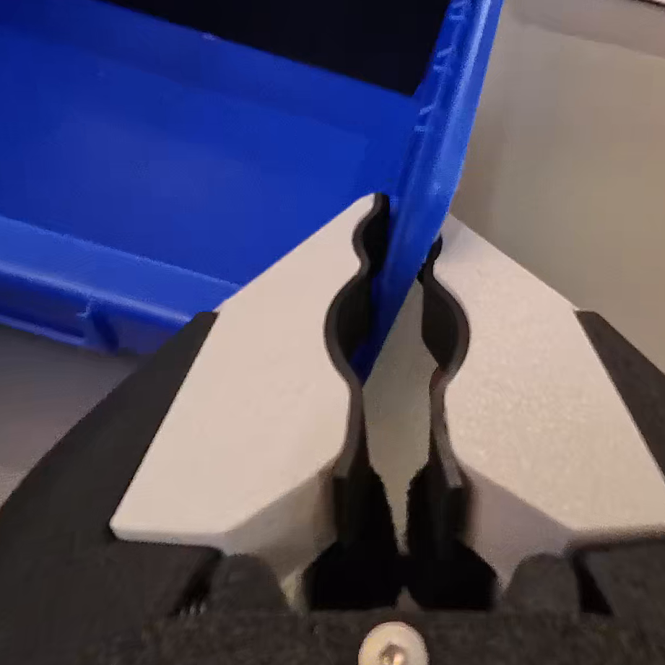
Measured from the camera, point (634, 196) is twenty-five centimetres away.
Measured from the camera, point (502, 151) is twenty-six centimetres away.
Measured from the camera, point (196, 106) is twenty-two centimetres away.
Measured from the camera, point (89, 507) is seven centimetres away.
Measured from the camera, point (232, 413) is eight centimetres away.
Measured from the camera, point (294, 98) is twenty-three centimetres away.
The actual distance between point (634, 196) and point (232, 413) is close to twenty-four centimetres.
